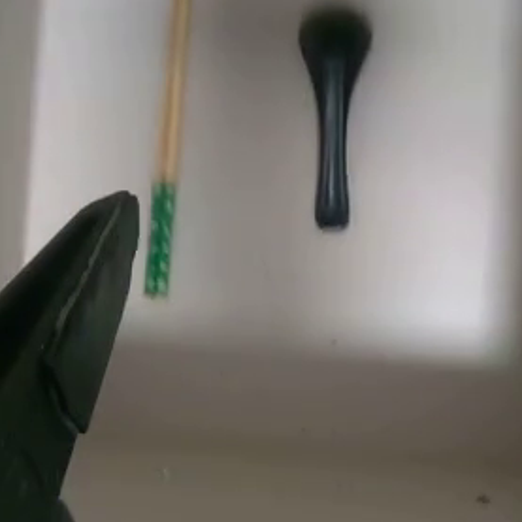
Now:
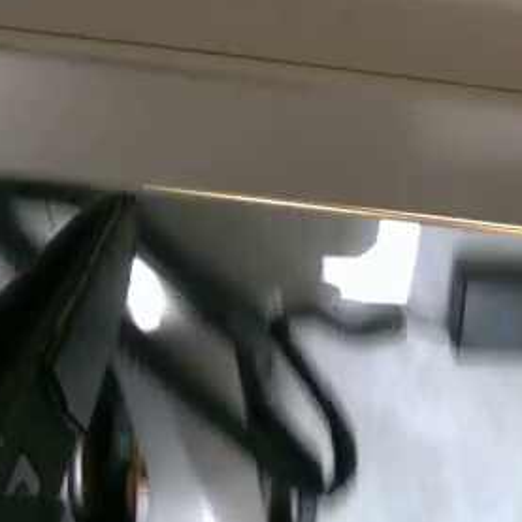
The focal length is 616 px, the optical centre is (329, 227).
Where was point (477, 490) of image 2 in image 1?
out of view
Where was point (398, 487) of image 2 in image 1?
out of view
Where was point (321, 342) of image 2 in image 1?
out of view
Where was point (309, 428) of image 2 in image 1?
out of view
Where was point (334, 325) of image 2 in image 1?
out of view
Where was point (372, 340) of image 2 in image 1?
out of view
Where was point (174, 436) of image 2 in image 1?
out of view
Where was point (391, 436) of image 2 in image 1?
out of view
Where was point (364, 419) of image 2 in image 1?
out of view
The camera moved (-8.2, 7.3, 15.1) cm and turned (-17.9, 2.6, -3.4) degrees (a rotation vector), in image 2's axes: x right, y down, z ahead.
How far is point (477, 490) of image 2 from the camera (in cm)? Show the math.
Match in image 1: out of view, so can't triangulate
Estimated depth: about 78.6 cm
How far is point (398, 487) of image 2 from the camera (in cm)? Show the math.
Match in image 1: out of view, so can't triangulate
Estimated depth: about 77.7 cm
